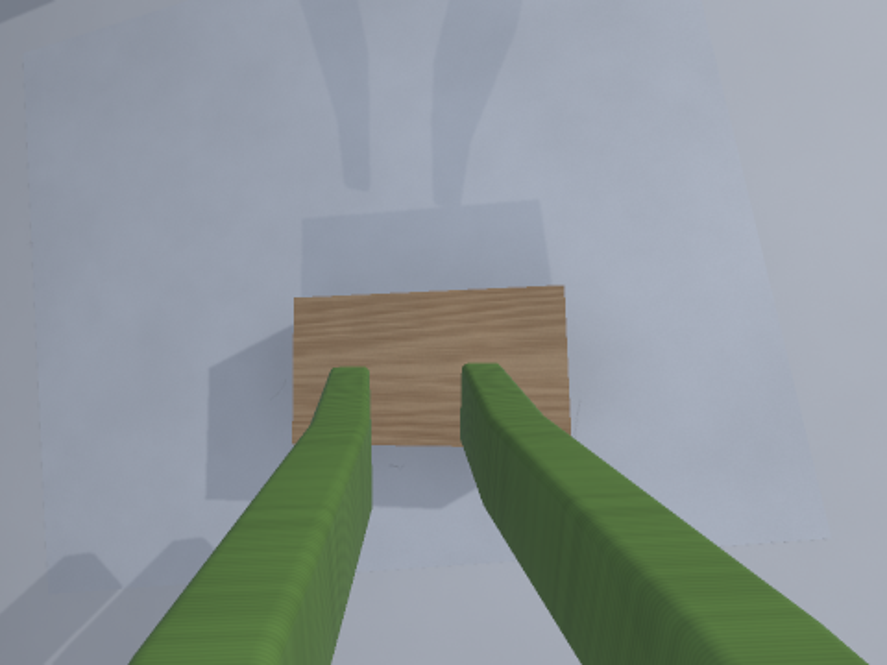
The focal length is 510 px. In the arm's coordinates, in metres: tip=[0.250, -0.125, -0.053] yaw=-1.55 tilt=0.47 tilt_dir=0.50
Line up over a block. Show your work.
Block: at (431, 355)
Going straight down, the gripper lands at: (435, 400)
Error right in the picture ≈ -0.001 m
Error up in the picture ≈ 0.015 m
Picture right, in the arm's axes = (cos(yaw), sin(yaw)) = (cos(-1.55), sin(-1.55)) = (0.021, -1.000)
Picture up, in the arm's axes = (-sin(yaw), cos(yaw)) = (1.000, 0.021)
Move = error right × picture right + error up × picture up = -0.001 × (0.021, -1.000) + 0.015 × (1.000, 0.021) = (0.015, 0.001) m
Target = tip + move = (0.250, -0.125) + (0.015, 0.001) = (0.265, -0.124) m
Length of the move = √(0.015² + 0.001²) = 0.015 m
Lined up before the move (within 0.02 m)? 0.015 < 0.02, so yes
